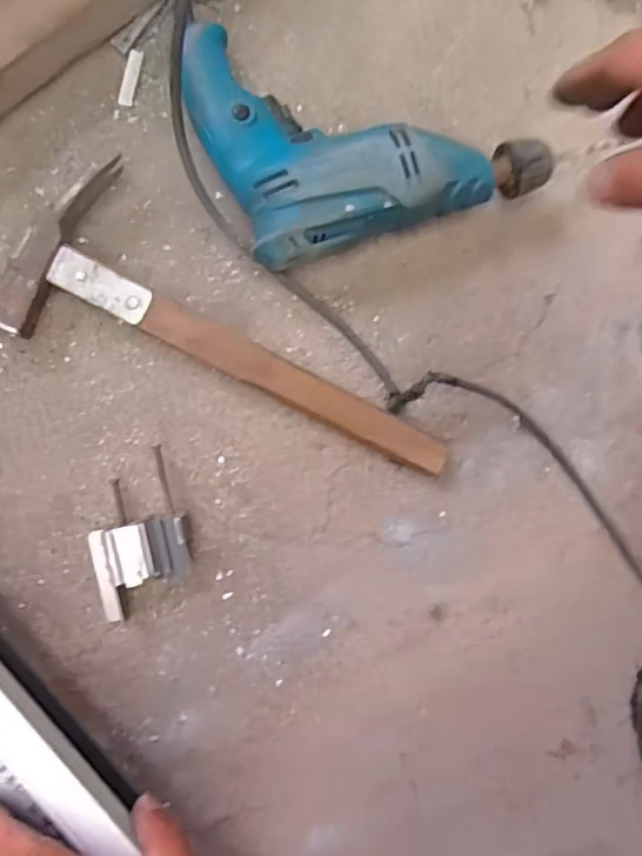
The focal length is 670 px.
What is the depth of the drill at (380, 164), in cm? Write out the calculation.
Edges: (183, 40), (552, 174)
Physical size ≈ 26.1 cm
Size in the image = √((552 − 183)² + (174 − 40)²) = 393 px
Depth = focal length × physical size ÷ size in the image = 670 × 26.1 ÷ 393 = 44.5 cm
